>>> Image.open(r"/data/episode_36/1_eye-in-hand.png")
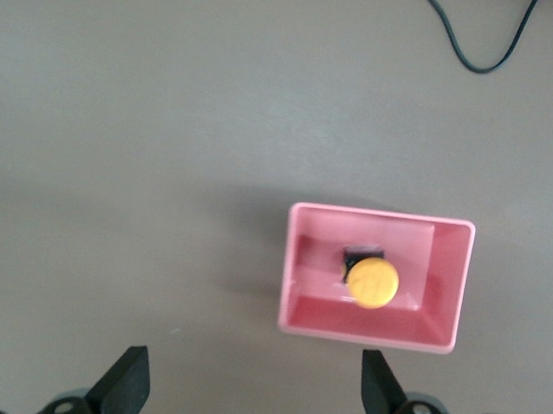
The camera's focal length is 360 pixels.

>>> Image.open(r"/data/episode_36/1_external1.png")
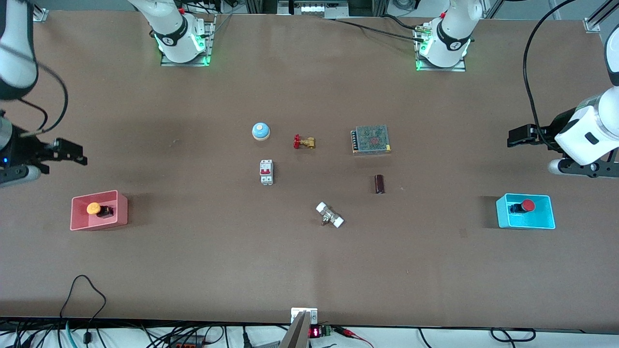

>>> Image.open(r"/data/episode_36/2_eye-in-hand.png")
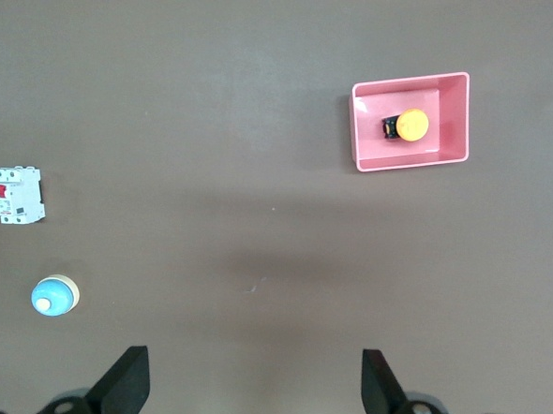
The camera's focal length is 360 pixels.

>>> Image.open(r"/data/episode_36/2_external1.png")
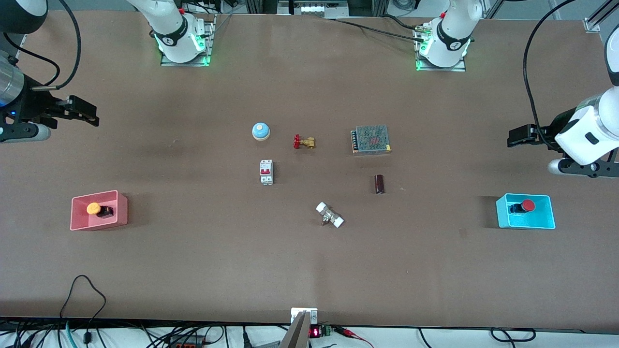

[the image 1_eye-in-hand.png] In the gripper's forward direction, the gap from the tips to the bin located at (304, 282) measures twenty centimetres.
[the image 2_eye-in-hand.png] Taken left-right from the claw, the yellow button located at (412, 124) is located seventeen centimetres right.
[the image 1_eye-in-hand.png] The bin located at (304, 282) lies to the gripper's right.
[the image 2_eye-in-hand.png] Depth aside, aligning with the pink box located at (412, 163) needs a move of nineteen centimetres right and eleven centimetres up.
